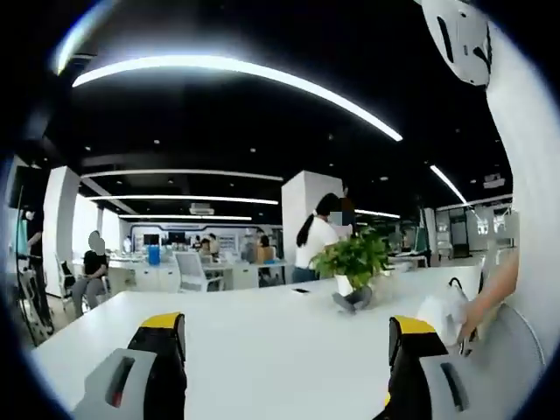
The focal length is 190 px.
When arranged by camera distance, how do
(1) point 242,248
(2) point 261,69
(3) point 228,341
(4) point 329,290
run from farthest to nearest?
(1) point 242,248 > (2) point 261,69 > (4) point 329,290 > (3) point 228,341

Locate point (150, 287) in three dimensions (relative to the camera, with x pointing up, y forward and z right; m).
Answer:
(-0.859, 1.939, -1.936)

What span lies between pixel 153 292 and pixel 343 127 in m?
2.845

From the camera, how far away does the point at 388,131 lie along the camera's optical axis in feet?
6.583

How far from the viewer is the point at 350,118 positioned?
212.7cm

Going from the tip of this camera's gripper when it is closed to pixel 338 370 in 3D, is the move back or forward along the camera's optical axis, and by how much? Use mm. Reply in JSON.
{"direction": "forward", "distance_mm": 171}

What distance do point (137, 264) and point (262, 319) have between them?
259.8 cm

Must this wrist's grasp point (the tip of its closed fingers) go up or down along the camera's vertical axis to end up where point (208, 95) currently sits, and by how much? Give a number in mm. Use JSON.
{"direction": "up", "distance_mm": 1538}

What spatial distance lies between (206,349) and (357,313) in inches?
21.37

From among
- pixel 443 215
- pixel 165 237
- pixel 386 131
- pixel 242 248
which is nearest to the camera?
pixel 386 131

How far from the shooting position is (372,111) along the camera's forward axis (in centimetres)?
178.7

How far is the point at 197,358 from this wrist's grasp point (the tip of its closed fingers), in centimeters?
41.0

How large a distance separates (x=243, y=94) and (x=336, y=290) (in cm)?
214.7

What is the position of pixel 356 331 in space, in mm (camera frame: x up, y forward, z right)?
(-325, 478, 207)

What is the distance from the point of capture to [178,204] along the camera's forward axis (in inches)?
171.99

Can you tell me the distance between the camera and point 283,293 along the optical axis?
103.2 centimetres

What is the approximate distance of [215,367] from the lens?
0.302 meters

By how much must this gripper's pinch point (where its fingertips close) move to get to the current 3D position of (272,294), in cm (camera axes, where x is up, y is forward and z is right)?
(-35.0, 90.1, -9.7)

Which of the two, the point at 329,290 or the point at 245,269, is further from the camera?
the point at 245,269

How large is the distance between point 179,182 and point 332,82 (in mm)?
3691

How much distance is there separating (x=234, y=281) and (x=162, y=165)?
2441 millimetres

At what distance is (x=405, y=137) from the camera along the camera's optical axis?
7.206 ft

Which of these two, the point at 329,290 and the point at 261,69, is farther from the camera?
the point at 261,69

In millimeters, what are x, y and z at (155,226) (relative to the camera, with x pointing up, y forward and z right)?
(-9, 4050, -3639)

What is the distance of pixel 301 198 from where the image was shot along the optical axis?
3.552m

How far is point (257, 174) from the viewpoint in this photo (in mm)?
3574

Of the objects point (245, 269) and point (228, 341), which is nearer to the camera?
point (228, 341)
